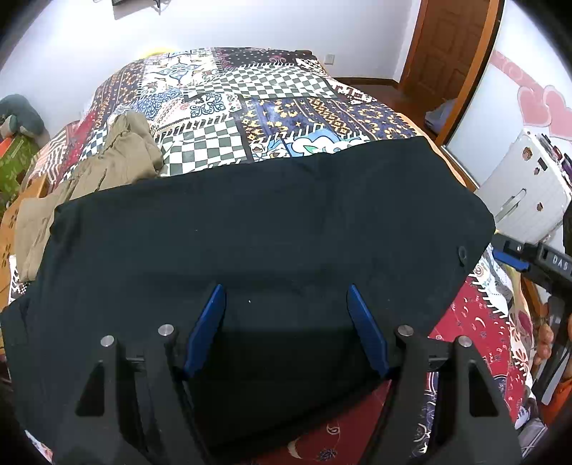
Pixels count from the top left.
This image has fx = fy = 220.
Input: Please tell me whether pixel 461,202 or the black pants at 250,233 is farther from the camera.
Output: pixel 461,202
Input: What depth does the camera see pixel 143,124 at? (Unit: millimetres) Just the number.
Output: 241
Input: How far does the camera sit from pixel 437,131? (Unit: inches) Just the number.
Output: 50.8
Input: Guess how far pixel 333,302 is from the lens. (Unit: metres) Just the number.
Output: 0.131
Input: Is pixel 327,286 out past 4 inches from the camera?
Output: Yep.
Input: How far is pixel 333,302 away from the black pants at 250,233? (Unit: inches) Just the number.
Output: 2.8
